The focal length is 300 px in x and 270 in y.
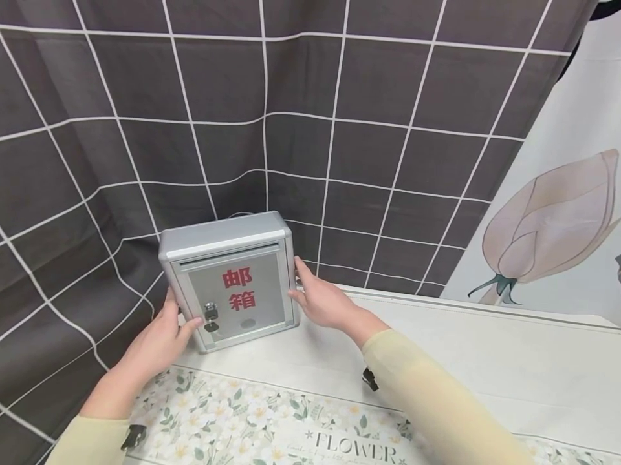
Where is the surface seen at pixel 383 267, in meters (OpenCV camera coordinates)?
(0.170, 0.092, 0.707)

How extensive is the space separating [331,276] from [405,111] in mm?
453

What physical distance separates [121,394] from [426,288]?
2.054ft

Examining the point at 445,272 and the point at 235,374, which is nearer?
the point at 235,374

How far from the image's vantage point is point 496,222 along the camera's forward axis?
1.918 ft

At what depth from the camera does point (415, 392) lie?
1.277ft

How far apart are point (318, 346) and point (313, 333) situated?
3.7cm

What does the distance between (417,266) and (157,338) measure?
1.742 ft

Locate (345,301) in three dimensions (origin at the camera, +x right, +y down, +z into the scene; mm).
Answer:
(59, 128, 507)

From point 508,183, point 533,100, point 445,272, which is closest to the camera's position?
point 533,100

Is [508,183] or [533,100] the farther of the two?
[508,183]

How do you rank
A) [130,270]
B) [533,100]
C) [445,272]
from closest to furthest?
1. [533,100]
2. [130,270]
3. [445,272]

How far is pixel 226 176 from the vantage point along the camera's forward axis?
57.7 centimetres

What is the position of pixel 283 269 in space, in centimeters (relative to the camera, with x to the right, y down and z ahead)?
(-5.0, 7.8, 56.8)

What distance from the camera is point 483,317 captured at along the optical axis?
683 mm

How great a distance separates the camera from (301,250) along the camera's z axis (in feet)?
2.385

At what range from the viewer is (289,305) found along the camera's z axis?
2.055ft

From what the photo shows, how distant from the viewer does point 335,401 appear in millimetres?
531

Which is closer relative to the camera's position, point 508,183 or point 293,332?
point 508,183

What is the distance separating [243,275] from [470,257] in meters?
0.468

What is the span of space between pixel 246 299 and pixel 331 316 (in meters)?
0.178

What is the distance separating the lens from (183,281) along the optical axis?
19.66 inches

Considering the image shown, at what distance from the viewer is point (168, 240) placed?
499 mm
